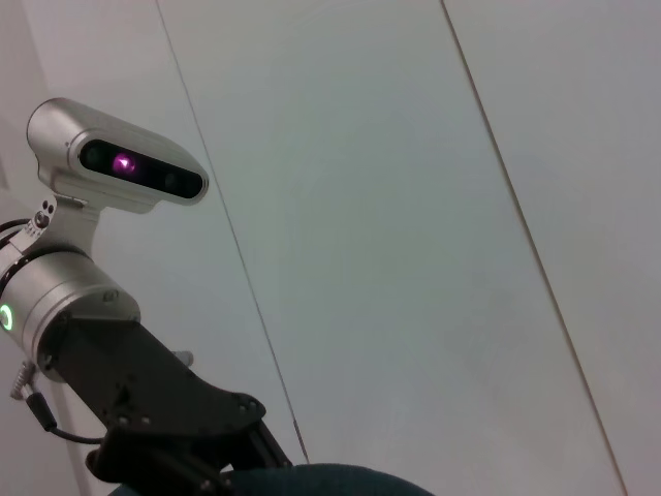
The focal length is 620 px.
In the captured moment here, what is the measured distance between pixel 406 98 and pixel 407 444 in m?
0.322

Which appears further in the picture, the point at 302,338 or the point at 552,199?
the point at 302,338

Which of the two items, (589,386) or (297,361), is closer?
(589,386)

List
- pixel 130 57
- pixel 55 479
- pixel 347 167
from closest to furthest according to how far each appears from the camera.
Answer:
pixel 347 167 < pixel 130 57 < pixel 55 479

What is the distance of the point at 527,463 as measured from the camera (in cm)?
50.5

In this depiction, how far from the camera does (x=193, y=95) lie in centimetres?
78.7

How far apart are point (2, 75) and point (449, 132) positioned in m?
1.091

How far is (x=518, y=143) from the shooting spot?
0.478 meters

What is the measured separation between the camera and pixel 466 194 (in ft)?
1.691

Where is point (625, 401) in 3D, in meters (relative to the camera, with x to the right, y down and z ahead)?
(0.203, 0.107, 0.446)

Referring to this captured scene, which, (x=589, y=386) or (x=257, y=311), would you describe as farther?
(x=257, y=311)

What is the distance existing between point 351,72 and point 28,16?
820mm

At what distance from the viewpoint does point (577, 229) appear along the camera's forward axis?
0.455 m

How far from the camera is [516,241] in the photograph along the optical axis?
488 mm

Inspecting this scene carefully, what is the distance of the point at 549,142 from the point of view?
1.514ft

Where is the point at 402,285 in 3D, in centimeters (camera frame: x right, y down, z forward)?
(6.0, 3.3, 57.7)

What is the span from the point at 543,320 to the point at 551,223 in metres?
0.075

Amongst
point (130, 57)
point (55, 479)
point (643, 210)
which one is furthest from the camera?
point (55, 479)

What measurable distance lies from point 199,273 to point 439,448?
0.415 meters

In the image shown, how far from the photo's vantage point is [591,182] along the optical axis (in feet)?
1.458

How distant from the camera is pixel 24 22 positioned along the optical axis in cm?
114.2

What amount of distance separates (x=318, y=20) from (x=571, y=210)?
31.1 cm

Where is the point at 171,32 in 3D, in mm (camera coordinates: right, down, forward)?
(-210, -276, 799)
